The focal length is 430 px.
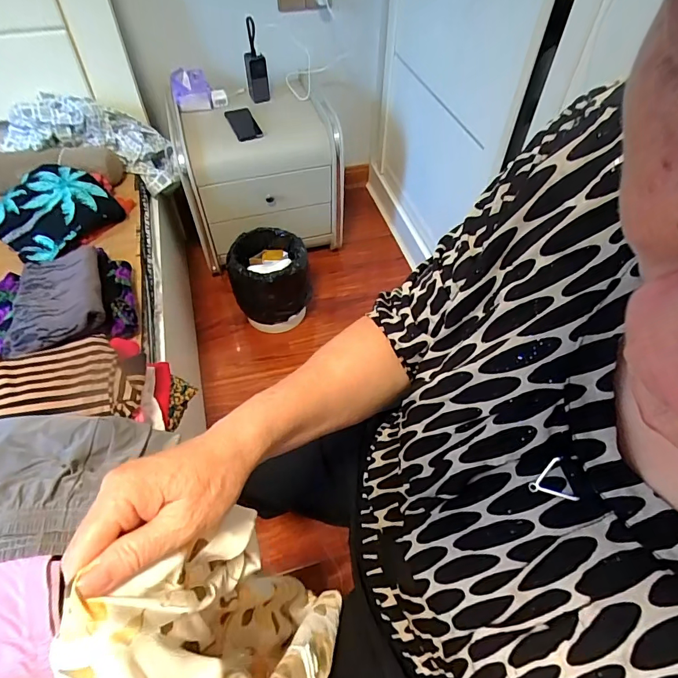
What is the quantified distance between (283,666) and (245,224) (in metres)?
1.238

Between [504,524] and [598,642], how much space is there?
2.69 inches

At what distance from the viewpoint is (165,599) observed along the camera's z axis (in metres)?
0.259

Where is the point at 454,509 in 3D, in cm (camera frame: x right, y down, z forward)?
(7.8, 11.6, 29.5)

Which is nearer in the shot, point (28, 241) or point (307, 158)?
point (28, 241)

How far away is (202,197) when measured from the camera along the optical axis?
1.302 metres

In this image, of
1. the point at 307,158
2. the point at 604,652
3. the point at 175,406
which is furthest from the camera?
the point at 307,158

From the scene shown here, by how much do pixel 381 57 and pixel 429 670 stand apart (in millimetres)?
1437

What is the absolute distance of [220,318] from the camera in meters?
1.437

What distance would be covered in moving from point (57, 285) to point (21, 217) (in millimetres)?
336

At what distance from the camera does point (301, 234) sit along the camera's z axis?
5.025 feet

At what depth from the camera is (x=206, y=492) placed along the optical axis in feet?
0.848

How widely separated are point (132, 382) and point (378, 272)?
41.08 inches

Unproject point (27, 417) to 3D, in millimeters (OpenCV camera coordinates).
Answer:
(-432, 109, 593)

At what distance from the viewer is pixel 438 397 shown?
1.023ft

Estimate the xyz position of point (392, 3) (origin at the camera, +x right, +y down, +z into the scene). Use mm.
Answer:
(152, -964, 1221)

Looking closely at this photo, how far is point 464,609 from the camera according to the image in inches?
11.16

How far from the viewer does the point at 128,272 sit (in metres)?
0.923

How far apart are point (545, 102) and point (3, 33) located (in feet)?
5.055

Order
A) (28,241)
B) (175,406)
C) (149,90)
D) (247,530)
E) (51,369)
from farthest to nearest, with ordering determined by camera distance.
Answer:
(149,90)
(28,241)
(175,406)
(51,369)
(247,530)

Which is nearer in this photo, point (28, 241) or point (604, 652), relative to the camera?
point (604, 652)

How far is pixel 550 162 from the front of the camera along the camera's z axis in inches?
9.46

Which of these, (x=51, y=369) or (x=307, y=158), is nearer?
(x=51, y=369)
